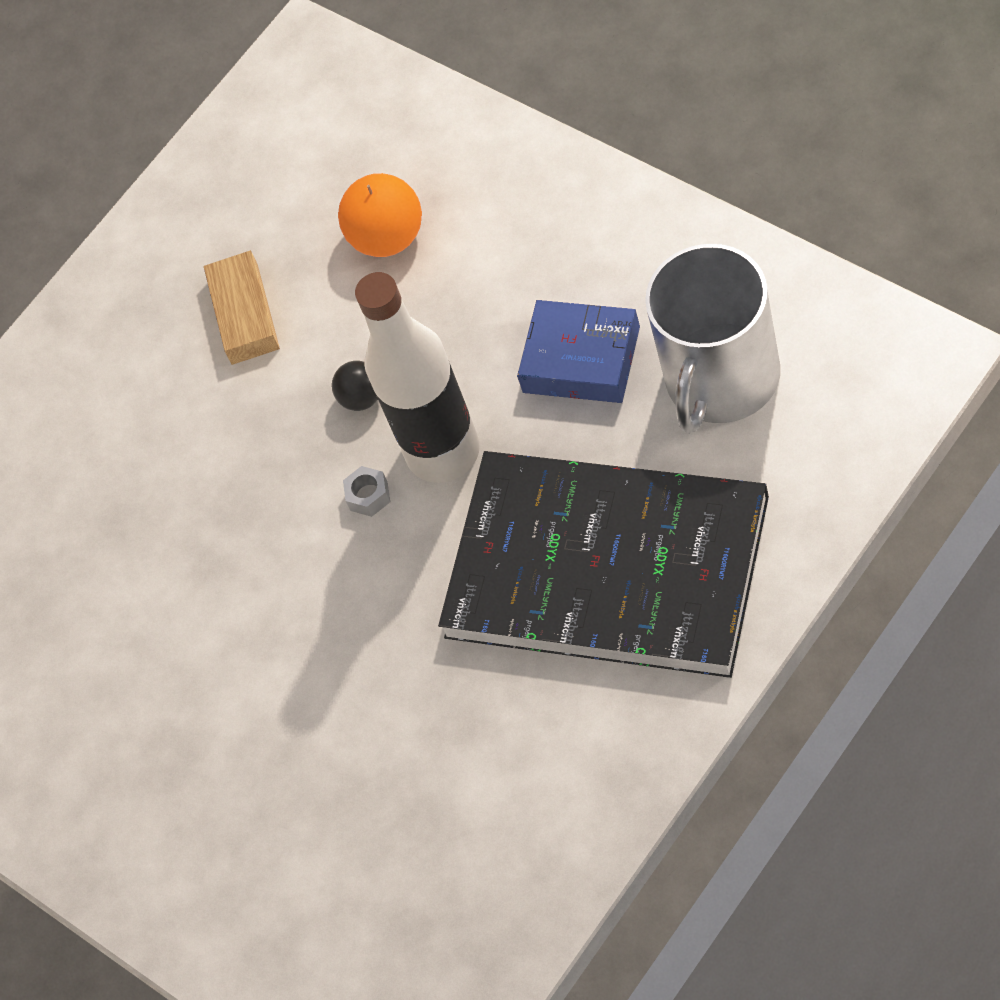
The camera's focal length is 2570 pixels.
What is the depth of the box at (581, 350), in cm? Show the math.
Real size ≈ 8.5 cm
Endpoints: (525, 345), (632, 356)
Size in the image = √((632 - 525)² + (356 - 345)²) = 108 px
Distance = focal length × real size / size in the image = 2570 × 8.5 / 108 = 202.3 cm
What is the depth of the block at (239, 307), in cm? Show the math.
Real size ≈ 4.2 cm
Endpoints: (215, 314), (266, 300)
Size in the image = √((266 - 215)² + (314 - 300)²) = 53 px
Distance = focal length × real size / size in the image = 2570 × 4.2 / 53 = 203.7 cm
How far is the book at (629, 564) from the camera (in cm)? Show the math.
Real size ≈ 22.3 cm
Endpoints: (460, 541), (751, 581)
Size in the image = √((751 - 460)² + (581 - 541)²) = 294 px
Distance = focal length × real size / size in the image = 2570 × 22.3 / 294 = 194.9 cm
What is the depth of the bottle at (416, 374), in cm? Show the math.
Real size ≈ 5.9 cm
Endpoints: (374, 391), (448, 362)
Size in the image = √((448 - 374)² + (391 - 362)²) = 79 px
Distance = focal length × real size / size in the image = 2570 × 5.9 / 79 = 191.9 cm
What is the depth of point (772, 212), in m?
3.071
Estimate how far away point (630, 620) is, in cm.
188.8
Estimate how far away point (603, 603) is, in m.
1.899
